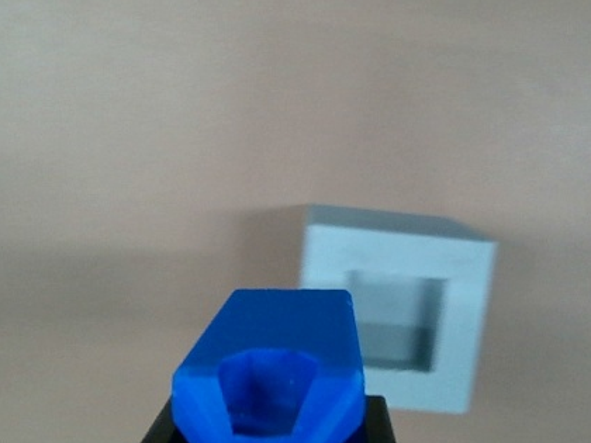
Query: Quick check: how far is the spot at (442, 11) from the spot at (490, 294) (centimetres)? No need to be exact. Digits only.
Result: 18
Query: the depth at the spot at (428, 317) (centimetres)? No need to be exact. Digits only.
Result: 28
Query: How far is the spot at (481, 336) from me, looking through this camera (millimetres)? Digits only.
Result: 348
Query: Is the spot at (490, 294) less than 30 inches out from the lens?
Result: yes
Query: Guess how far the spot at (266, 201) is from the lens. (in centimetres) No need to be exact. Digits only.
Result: 33
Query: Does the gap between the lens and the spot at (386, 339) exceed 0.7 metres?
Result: no
